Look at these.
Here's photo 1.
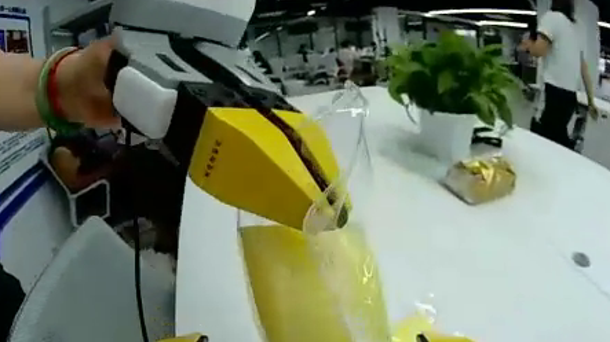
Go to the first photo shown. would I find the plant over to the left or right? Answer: right
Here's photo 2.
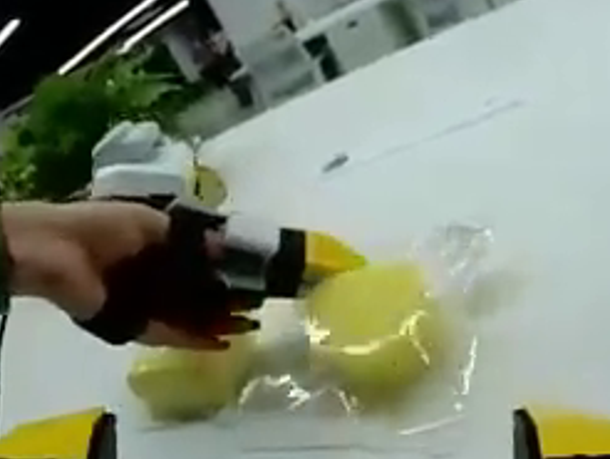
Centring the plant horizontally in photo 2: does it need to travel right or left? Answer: right
